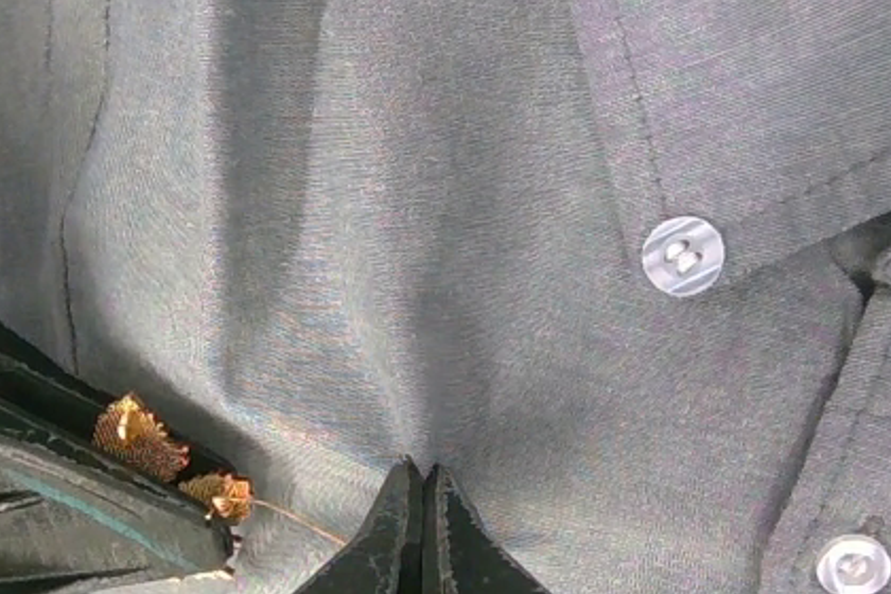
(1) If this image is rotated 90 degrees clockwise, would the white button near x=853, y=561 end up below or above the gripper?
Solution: Below
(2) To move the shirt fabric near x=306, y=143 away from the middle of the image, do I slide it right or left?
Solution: Left
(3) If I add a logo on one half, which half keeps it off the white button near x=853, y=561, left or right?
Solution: Left
